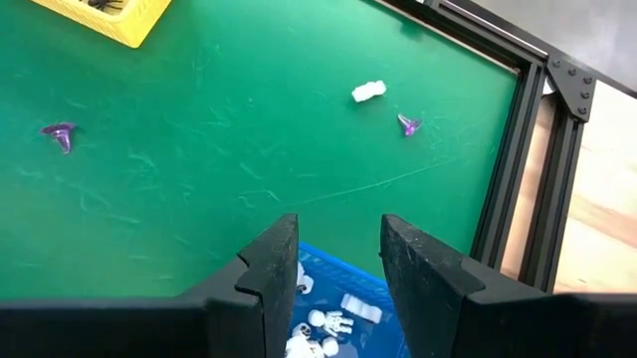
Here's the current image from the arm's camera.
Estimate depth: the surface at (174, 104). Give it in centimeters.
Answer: 28.2
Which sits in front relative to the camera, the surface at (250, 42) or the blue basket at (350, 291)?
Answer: blue basket at (350, 291)
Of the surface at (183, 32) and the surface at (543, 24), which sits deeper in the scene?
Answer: surface at (543, 24)
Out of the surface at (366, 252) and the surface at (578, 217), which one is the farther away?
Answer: surface at (578, 217)
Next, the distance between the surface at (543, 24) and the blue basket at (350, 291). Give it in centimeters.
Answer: 37.0
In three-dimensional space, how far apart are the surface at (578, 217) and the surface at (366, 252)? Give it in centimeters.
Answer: 22.7
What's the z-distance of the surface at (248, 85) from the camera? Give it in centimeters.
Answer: 29.9
